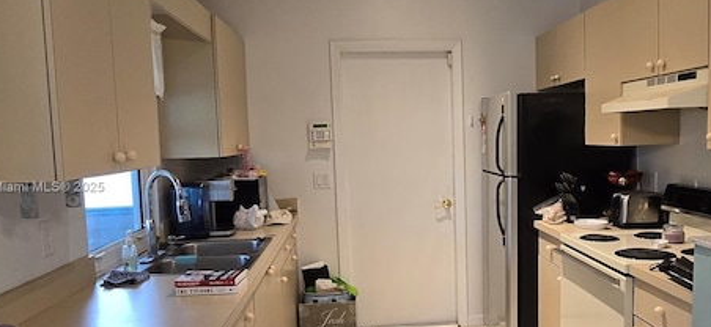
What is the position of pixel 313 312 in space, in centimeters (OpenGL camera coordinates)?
(-26, -95, -382)

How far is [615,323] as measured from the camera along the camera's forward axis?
2298 millimetres

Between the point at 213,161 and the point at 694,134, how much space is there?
294cm

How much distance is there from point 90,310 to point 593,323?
1951 millimetres

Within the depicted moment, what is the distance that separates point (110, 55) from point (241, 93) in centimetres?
198

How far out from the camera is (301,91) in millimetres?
4060

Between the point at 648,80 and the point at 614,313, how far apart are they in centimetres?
107

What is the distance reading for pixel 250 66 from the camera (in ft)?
13.3

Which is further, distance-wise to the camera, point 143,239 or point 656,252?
point 143,239

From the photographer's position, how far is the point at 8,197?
1801mm

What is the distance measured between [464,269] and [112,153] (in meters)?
2.84

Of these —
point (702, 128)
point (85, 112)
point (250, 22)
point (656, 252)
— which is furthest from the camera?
point (250, 22)

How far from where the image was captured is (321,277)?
4.04 m

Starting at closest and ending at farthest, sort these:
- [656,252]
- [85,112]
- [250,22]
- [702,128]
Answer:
[85,112] < [656,252] < [702,128] < [250,22]

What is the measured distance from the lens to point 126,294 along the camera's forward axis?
207cm

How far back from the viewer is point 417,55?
411cm

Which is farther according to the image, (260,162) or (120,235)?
(260,162)

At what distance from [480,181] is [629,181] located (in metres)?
1.10

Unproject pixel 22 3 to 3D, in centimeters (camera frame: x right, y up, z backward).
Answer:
(-78, 37, -150)

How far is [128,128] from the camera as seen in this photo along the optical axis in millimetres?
1951

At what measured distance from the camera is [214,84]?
10.6 feet

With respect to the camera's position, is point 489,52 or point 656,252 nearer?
point 656,252

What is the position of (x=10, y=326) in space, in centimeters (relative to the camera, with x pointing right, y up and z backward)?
(-92, -44, -166)
